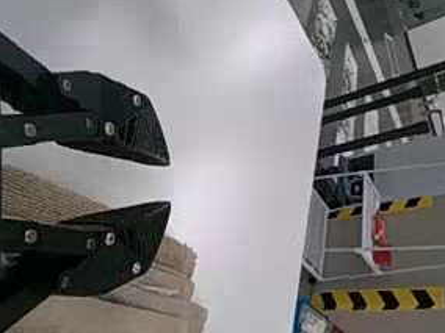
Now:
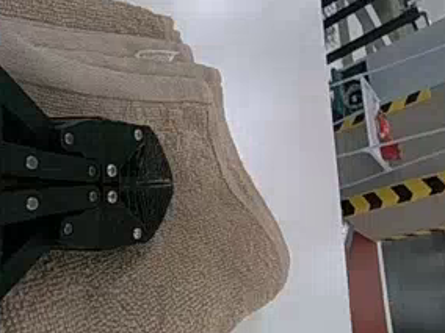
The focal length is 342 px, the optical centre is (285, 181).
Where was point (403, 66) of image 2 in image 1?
[409, 170]
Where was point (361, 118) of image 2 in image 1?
[359, 211]
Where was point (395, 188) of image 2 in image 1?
[382, 293]
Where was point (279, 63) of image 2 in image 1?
[244, 241]
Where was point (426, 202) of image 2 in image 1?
[412, 315]
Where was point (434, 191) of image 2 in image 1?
[421, 306]
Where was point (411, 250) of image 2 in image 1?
out of view
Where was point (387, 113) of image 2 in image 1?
[387, 212]
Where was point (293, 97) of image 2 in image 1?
[251, 280]
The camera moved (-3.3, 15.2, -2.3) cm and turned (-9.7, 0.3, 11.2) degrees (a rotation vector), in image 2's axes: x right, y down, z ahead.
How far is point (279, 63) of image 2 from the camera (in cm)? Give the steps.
In image 1: (244, 241)
Lens distortion: small
Without the rotation = (244, 241) rotated by (9.7, -0.3, -11.2) degrees = (250, 190)
Disparity in y = 190 - 63 = 127 px
Pixels from centre = 190 - 181 = 9 px
Depth = (focal length * move down - pixels from centre * move ahead) / disparity = (342 * 15.2 - 9 * (-2.3)) / 127 = (5198.4 - (-20.7)) / 127 = 5219.1 / 127 = 41.1 cm
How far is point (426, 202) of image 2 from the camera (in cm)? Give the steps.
In image 1: (412, 315)
Lens distortion: small
Without the rotation = (412, 315) rotated by (9.7, -0.3, -11.2) degrees = (422, 227)
Disparity in y = 227 - 202 = 25 px
Pixels from centre = 227 - 181 = 46 px
Depth = (focal length * move down - pixels from centre * move ahead) / disparity = (342 * 15.2 - 46 * (-2.3)) / 25 = (5198.4 - (-105.8)) / 25 = 5304.2 / 25 = 212.2 cm
